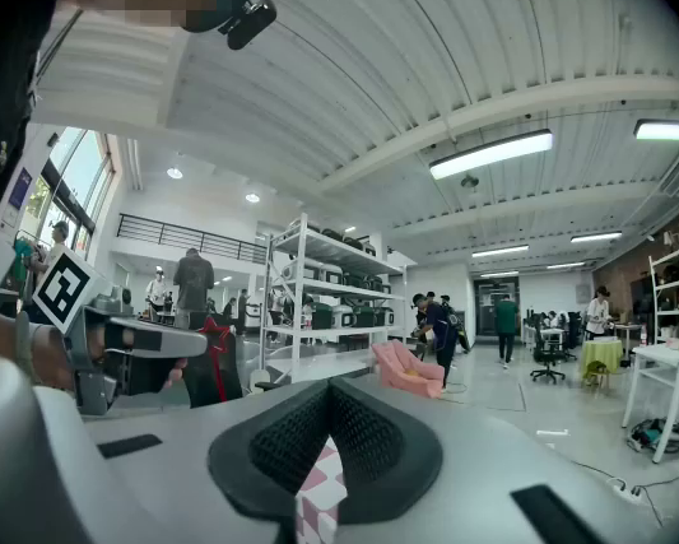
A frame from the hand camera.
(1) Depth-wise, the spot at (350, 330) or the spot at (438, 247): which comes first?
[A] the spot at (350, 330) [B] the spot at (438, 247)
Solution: A
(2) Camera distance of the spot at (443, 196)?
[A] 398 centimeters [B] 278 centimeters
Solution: B
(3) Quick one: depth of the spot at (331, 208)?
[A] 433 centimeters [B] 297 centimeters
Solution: B
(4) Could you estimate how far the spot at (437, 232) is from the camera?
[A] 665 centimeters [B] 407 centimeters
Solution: B
